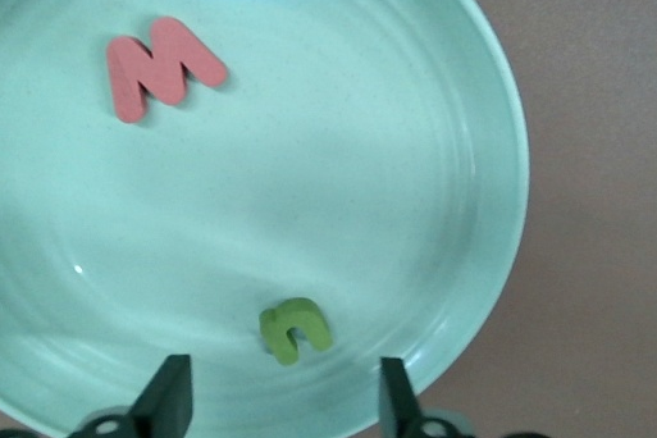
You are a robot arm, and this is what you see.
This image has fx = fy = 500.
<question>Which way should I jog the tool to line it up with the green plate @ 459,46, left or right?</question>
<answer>In the photo, the green plate @ 459,46 is found to the right of the gripper.</answer>
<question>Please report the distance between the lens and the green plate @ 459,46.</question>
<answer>Looking through the camera, the green plate @ 459,46 is about 14.9 cm away.</answer>
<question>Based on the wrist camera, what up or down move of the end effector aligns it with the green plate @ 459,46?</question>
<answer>In the wrist camera image, the vertical offset of the green plate @ 459,46 from the gripper's pointing line is 10.8 cm up.</answer>
